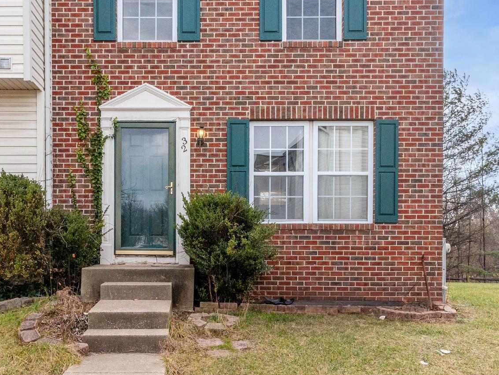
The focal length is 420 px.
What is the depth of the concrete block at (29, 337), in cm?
423.0
